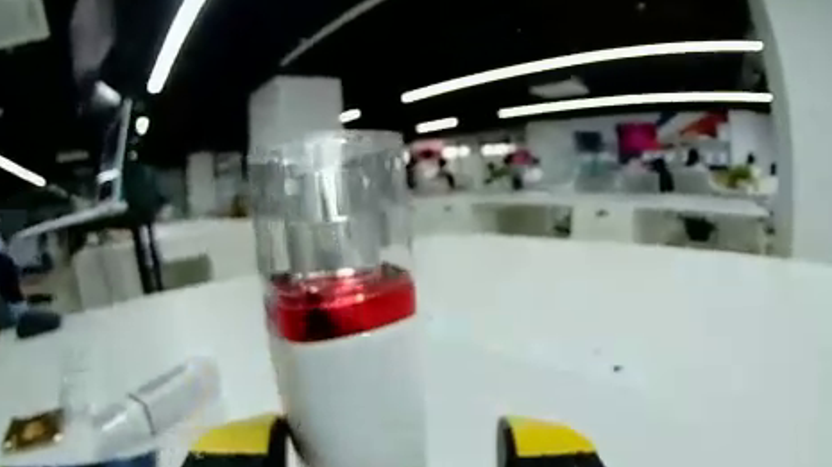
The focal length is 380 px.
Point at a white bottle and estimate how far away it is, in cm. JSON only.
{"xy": [349, 412], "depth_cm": 8.9}
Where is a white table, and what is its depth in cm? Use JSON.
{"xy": [686, 367], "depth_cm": 24.1}
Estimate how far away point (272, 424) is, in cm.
9.8
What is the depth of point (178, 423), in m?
0.23
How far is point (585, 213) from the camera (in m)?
2.07
